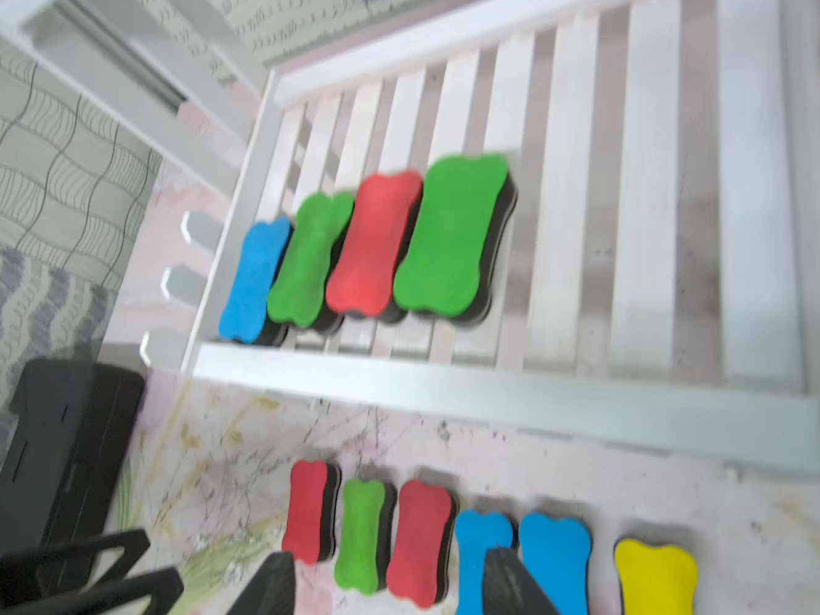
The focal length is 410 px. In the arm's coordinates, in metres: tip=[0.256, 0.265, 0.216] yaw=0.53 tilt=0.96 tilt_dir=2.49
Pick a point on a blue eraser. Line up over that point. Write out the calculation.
Blue eraser: at (556, 541)
Spot straight below the gripper: (534, 544)
Offset right in the picture ≈ 0.013 m
Offset up in the picture ≈ 0.002 m
Picture right, in the arm's axes = (cos(yaw), sin(yaw)) = (cos(0.53), sin(0.53)) = (0.863, 0.506)
Picture up, in the arm's axes = (-sin(yaw), cos(yaw)) = (-0.506, 0.863)
Move = offset right × picture right + offset up × picture up = 0.013 × (0.863, 0.506) + 0.002 × (-0.506, 0.863) = (0.010, 0.008) m
Target = tip + move = (0.256, 0.265) + (0.010, 0.008) = (0.266, 0.273) m
Distance to move = √(0.010² + 0.008²) = 0.013 m
Lined up before moving (within 0.02 m)? 0.013 < 0.02, so yes
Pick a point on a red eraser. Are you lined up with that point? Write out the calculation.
Red eraser: at (416, 575)
Spot straight below the gripper: (534, 544)
Offset right in the picture ≈ -0.077 m
Offset up in the picture ≈ -0.020 m
Picture right, in the arm's axes = (cos(yaw), sin(yaw)) = (cos(0.53), sin(0.53)) = (0.863, 0.506)
Picture up, in the arm's axes = (-sin(yaw), cos(yaw)) = (-0.506, 0.863)
Move = offset right × picture right + offset up × picture up = -0.077 × (0.863, 0.506) + (-0.020) × (-0.506, 0.863) = (-0.056, -0.056) m
Target = tip + move = (0.256, 0.265) + (-0.056, -0.056) = (0.200, 0.209) m
Distance to move = √((-0.056)² + (-0.056)²) = 0.079 m
Lined up (within 0.02 m)? 0.079 ≥ 0.02, so no
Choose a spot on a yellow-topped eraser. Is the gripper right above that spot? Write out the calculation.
Yellow-topped eraser: at (658, 570)
Spot straight below the gripper: (534, 544)
Offset right in the picture ≈ 0.062 m
Offset up in the picture ≈ -0.009 m
Picture right, in the arm's axes = (cos(yaw), sin(yaw)) = (cos(0.53), sin(0.53)) = (0.863, 0.506)
Picture up, in the arm's axes = (-sin(yaw), cos(yaw)) = (-0.506, 0.863)
Move = offset right × picture right + offset up × picture up = 0.062 × (0.863, 0.506) + (-0.009) × (-0.506, 0.863) = (0.058, 0.024) m
Target = tip + move = (0.256, 0.265) + (0.058, 0.024) = (0.314, 0.289) m
Distance to move = √(0.058² + 0.024²) = 0.063 m
Lined up (within 0.02 m)? 0.063 ≥ 0.02, so no
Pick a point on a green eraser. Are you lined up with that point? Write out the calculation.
Green eraser: at (322, 218)
Spot straight below the gripper: (534, 544)
Offset right in the picture ≈ -0.066 m
Offset up in the picture ≈ 0.149 m
Picture right, in the arm's axes = (cos(yaw), sin(yaw)) = (cos(0.53), sin(0.53)) = (0.863, 0.506)
Picture up, in the arm's axes = (-sin(yaw), cos(yaw)) = (-0.506, 0.863)
Move = offset right × picture right + offset up × picture up = -0.066 × (0.863, 0.506) + 0.149 × (-0.506, 0.863) = (-0.132, 0.095) m
Target = tip + move = (0.256, 0.265) + (-0.132, 0.095) = (0.124, 0.360) m
Distance to move = √((-0.132)² + 0.095²) = 0.163 m
Lined up (within 0.02 m)? 0.163 ≥ 0.02, so no
